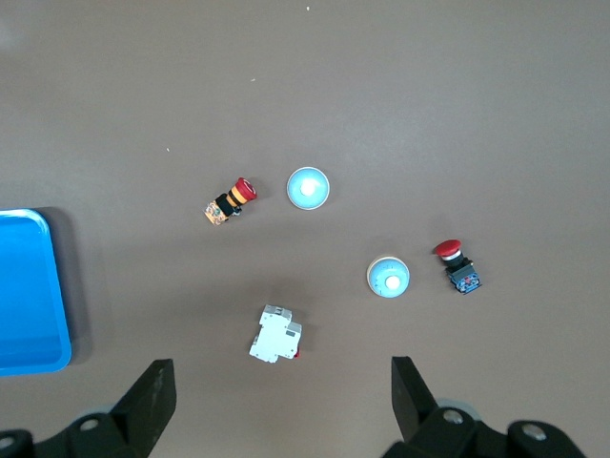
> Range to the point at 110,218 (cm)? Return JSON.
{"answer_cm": 58.0}
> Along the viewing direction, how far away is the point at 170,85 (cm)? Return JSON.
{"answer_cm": 55.1}
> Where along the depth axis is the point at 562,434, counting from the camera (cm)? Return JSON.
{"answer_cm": 9.4}
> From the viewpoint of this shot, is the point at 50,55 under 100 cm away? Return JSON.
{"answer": true}
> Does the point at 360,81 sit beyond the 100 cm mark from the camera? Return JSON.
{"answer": false}
